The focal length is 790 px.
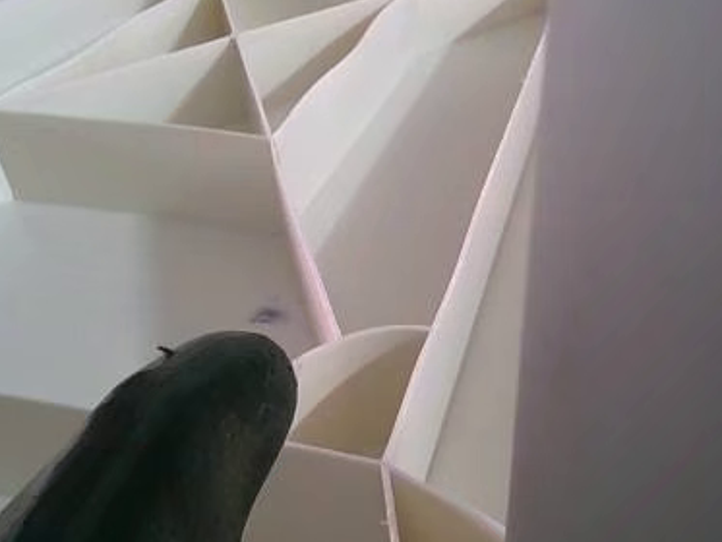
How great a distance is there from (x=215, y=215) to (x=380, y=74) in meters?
0.096

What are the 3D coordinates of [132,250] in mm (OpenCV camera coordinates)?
(-71, -7, 255)

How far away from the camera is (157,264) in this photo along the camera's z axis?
0.811ft

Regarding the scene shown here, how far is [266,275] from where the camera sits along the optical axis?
0.773 ft

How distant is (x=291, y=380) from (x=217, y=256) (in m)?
0.155

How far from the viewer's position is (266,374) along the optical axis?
87 millimetres

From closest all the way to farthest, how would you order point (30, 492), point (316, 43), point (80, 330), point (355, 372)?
1. point (30, 492)
2. point (355, 372)
3. point (80, 330)
4. point (316, 43)

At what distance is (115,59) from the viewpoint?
33.0 cm

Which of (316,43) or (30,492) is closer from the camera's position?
(30,492)

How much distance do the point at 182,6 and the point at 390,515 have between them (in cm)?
31.6

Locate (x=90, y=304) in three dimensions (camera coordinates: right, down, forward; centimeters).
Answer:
(-7.6, 0.9, 23.1)

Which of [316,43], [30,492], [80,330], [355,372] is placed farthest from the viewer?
[316,43]

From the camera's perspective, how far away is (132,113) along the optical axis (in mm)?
302

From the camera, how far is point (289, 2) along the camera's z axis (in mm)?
383

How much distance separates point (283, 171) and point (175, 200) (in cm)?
4.5

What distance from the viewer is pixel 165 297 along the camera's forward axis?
23.1 centimetres

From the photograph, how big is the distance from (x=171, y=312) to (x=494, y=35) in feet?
0.715

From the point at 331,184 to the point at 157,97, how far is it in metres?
0.091

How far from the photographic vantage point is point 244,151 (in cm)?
25.1

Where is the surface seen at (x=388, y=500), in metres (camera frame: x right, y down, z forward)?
(0.004, 0.033, 0.114)

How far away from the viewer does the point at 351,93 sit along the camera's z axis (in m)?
0.292

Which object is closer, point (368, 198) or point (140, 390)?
point (140, 390)

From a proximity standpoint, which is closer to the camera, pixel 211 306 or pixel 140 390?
pixel 140 390
